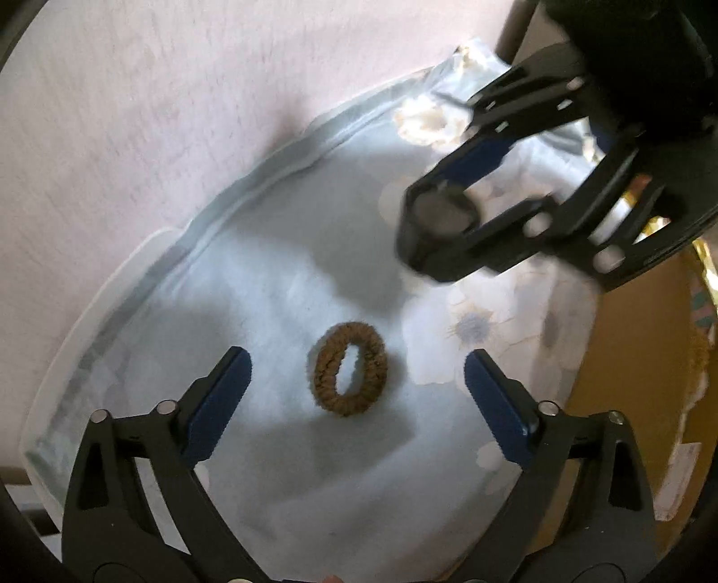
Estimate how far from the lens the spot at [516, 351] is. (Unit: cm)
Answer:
Around 19.7cm.
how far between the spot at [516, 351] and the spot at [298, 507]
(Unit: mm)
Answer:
Around 212mm.
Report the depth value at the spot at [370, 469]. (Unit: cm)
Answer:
Around 17.1cm.
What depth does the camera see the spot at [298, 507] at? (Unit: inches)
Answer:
Around 6.1in.
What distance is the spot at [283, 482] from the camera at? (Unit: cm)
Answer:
Around 16.1cm.
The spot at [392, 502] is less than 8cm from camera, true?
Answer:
No.
